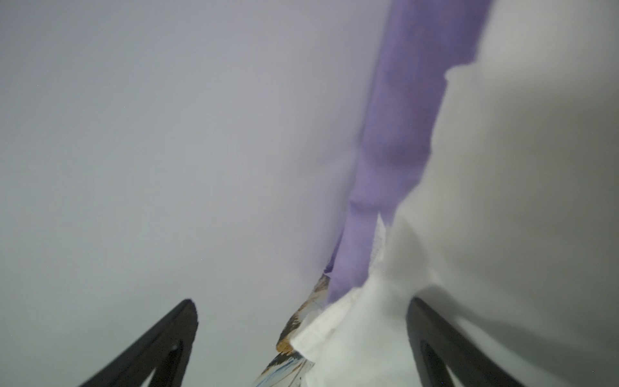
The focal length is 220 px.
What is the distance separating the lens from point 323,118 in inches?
5.37

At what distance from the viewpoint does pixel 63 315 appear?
0.14 m

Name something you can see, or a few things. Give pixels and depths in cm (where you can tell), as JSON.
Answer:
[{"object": "lavender t-shirt", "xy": [395, 151], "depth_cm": 12.8}, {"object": "white t-shirt", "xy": [351, 335]}]

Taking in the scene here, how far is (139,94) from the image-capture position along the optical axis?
0.312 feet

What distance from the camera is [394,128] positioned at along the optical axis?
0.413 feet

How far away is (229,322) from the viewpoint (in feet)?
0.69

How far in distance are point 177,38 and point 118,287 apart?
0.15 meters

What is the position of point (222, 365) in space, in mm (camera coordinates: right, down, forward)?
(-90, 186, 242)

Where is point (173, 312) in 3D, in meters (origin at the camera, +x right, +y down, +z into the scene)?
(-0.050, 0.045, 0.084)

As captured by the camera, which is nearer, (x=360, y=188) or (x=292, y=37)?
(x=292, y=37)

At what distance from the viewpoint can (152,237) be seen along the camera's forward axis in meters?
0.13

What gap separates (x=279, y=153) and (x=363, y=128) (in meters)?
0.06

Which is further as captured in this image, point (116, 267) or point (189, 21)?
point (116, 267)

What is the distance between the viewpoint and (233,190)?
13.8 cm

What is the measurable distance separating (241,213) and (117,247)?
73 mm

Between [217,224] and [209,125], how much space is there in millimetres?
64

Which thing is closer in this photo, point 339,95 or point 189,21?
point 189,21

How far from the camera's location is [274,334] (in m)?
0.25
